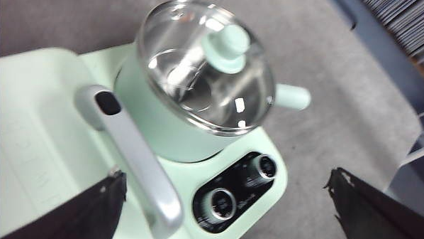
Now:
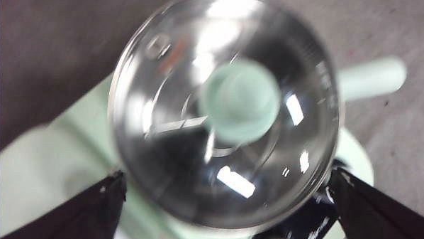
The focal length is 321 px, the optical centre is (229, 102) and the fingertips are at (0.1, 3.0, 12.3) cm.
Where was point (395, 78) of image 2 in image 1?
[303, 100]
